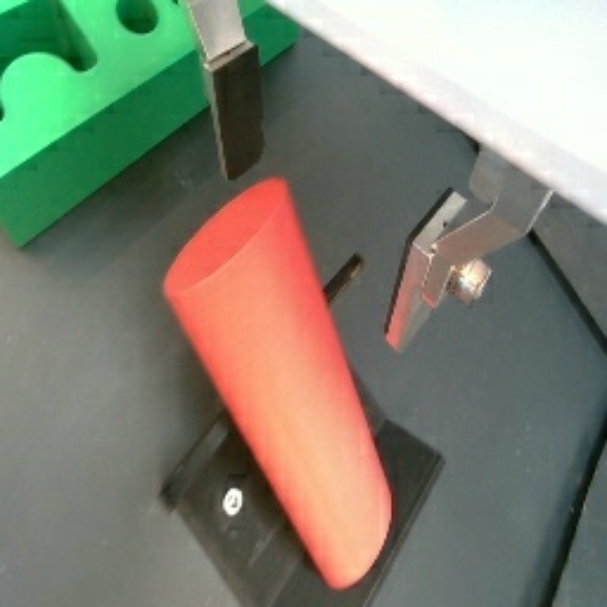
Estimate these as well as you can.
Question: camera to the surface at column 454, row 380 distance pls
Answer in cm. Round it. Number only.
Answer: 28

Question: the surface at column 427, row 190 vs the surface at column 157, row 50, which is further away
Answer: surface at column 427, row 190

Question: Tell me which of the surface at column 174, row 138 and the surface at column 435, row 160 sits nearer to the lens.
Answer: surface at column 174, row 138

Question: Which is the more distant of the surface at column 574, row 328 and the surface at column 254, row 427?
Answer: surface at column 574, row 328

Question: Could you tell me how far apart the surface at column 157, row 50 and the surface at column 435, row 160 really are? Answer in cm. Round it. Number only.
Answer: 23

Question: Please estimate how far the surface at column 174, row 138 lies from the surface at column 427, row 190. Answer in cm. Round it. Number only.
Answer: 20

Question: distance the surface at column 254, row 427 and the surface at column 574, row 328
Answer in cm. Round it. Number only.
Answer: 33

